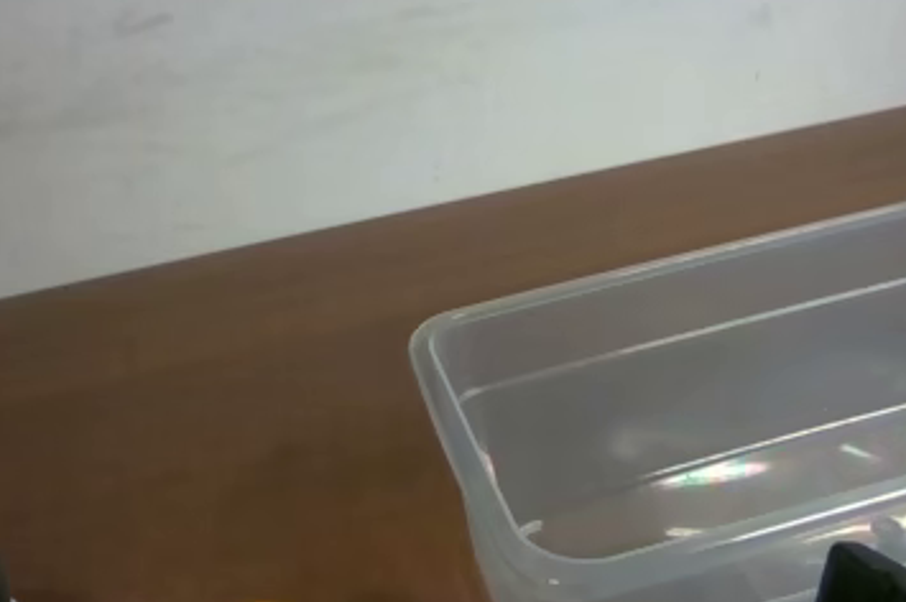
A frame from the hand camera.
fingertip plane to the container located at column 863, row 378:
231 millimeters
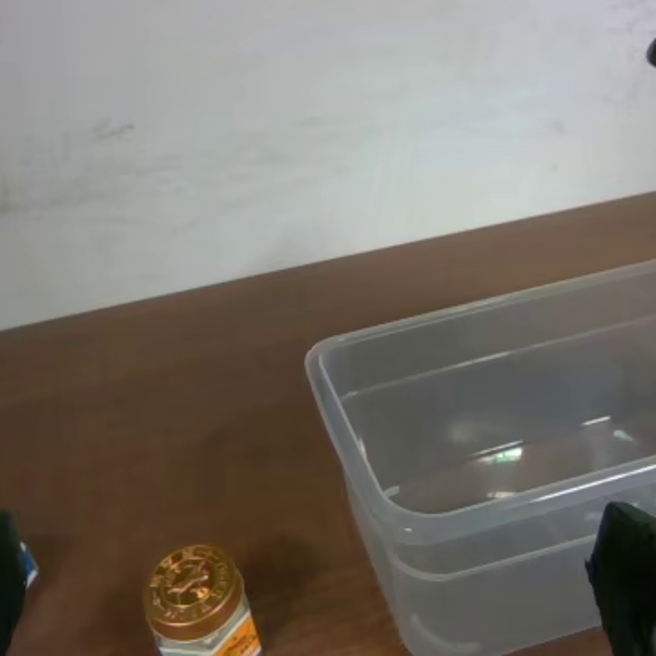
fingertip plane to the container located at column 536, row 403:
218 millimeters
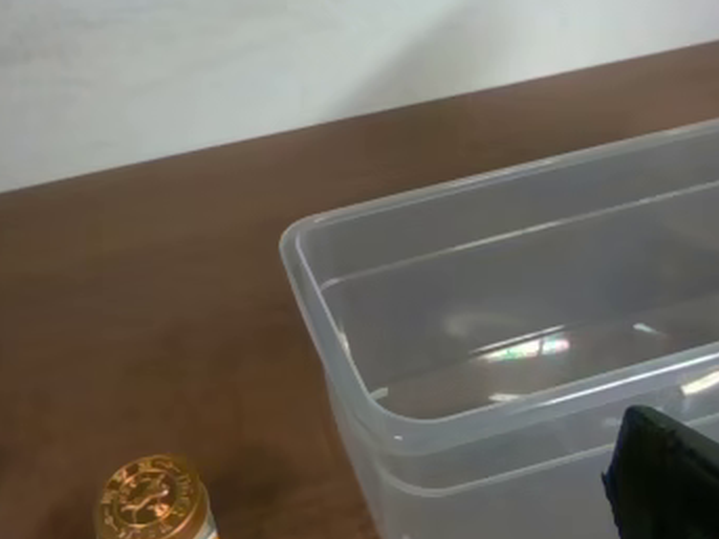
fingertip plane to the container located at column 546, row 292:
218 millimeters
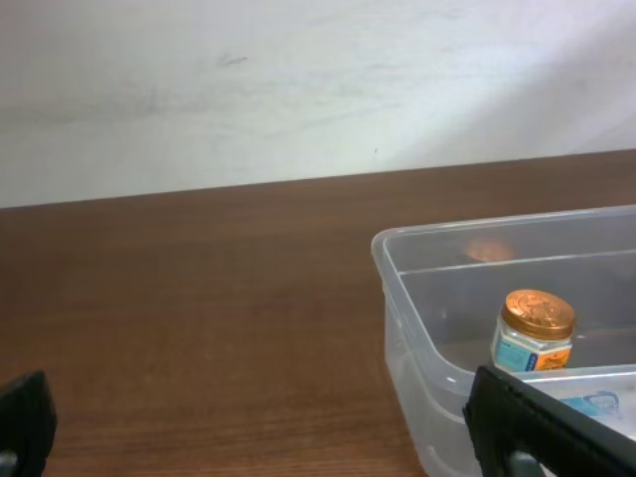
fingertip plane to the container located at column 603, row 257:
187 millimeters
